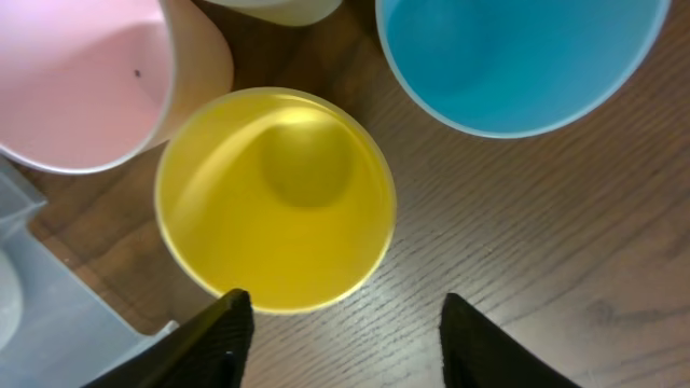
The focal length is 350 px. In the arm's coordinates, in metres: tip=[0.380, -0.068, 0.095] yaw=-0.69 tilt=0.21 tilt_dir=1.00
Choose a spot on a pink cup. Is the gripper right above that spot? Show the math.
Pink cup: at (115, 64)
Going straight down, the gripper lands at: (343, 278)
Gap right in the image: about -0.114 m
Gap up in the image: about 0.078 m
Image right, in the arm's axes = (cos(yaw), sin(yaw)) = (cos(-0.69), sin(-0.69)) = (0.771, -0.637)
Image up, in the arm's axes = (-sin(yaw), cos(yaw)) = (0.637, 0.771)
Move = gap right * image right + gap up * image up = -0.114 * (0.771, -0.637) + 0.078 * (0.637, 0.771) = (-0.038, 0.133) m
New position = tip + move = (0.380, -0.068) + (-0.038, 0.133) = (0.342, 0.065) m
Length of the move = sqrt((-0.038)^2 + 0.133^2) = 0.138 m
Lined up (within 0.02 m)? 0.138 >= 0.02, so no
